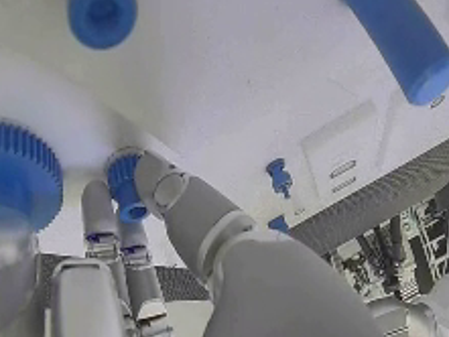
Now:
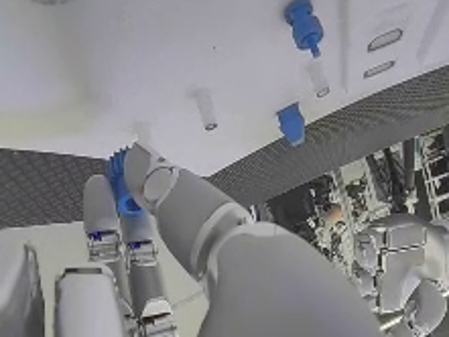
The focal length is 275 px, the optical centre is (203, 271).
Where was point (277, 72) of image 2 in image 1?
[250, 201]
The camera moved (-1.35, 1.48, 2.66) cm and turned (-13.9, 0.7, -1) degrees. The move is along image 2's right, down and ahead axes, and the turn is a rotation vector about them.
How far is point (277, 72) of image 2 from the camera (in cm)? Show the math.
Same point in image 1: (250, 201)
Lens distortion: too large to triangulate
Estimated depth ~ 15.0 cm
